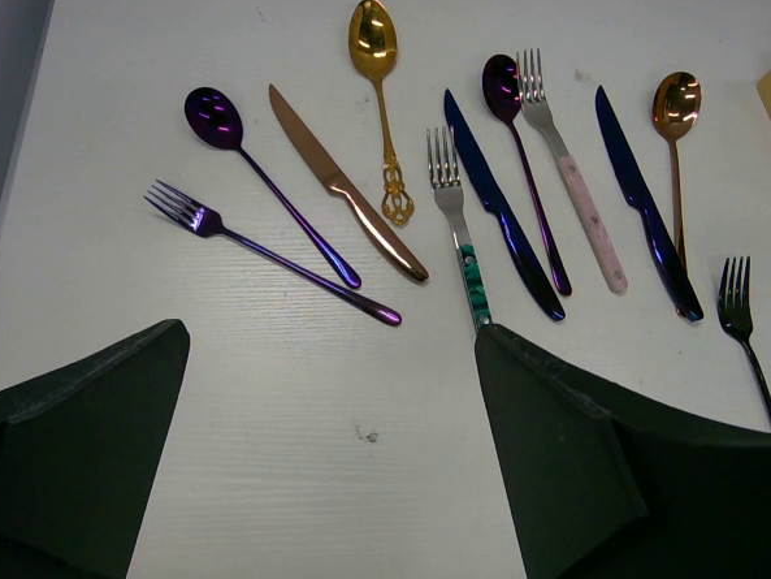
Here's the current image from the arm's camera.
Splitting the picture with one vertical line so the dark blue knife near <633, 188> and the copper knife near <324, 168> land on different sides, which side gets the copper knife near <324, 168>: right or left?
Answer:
left
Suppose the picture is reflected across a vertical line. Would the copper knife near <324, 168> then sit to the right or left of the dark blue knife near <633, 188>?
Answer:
right
